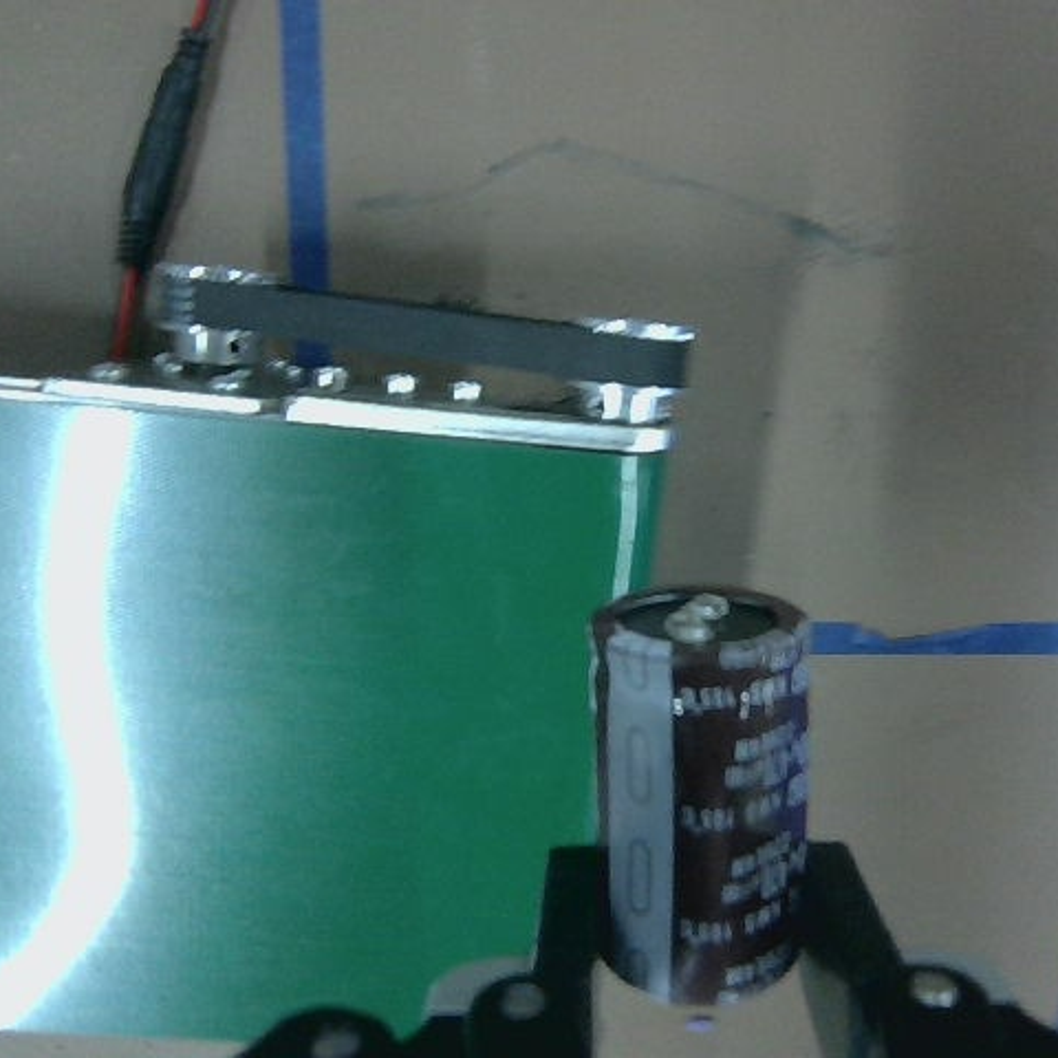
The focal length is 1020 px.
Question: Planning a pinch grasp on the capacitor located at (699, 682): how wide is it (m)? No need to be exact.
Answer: 0.03

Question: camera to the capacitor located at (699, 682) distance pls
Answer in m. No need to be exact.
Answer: 0.13

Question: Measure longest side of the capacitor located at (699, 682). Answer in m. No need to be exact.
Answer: 0.06

